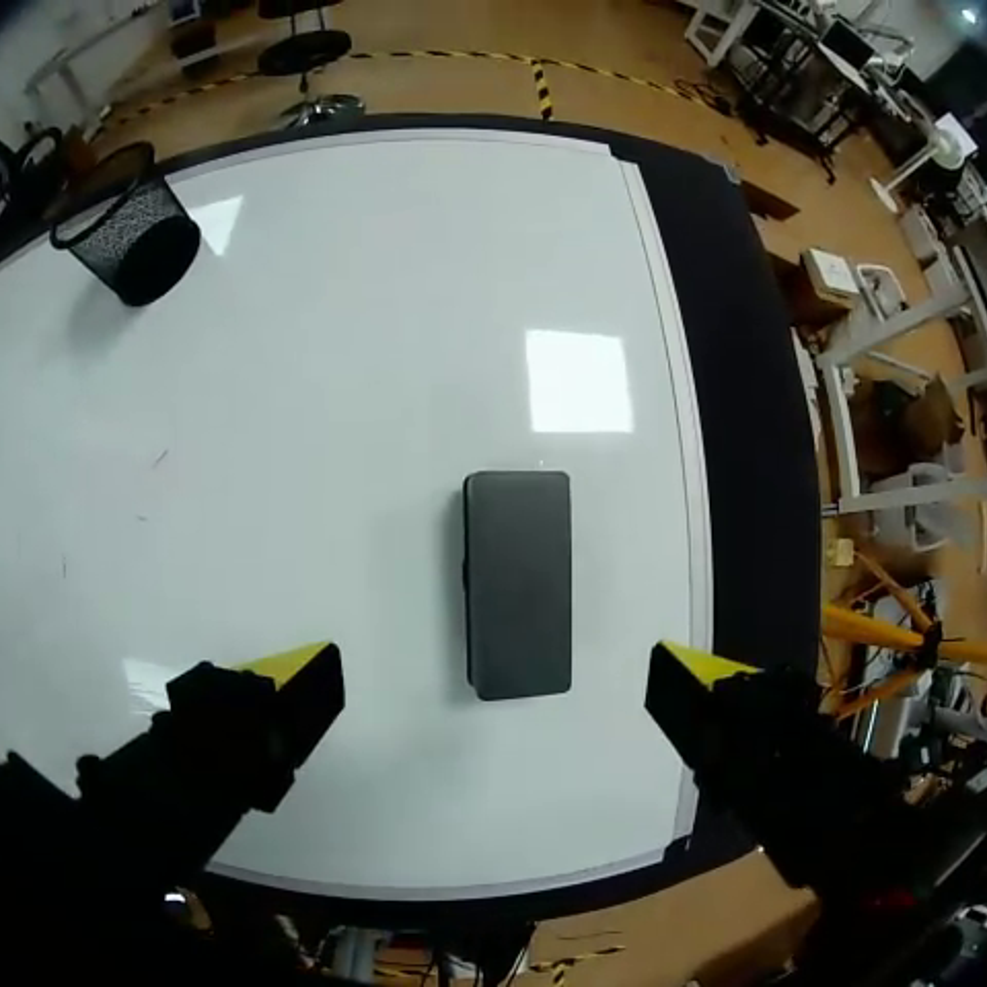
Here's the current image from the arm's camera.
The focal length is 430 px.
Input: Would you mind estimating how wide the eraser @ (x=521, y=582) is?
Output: 4.8 centimeters.
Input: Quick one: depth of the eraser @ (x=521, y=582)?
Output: 19.0 centimeters.
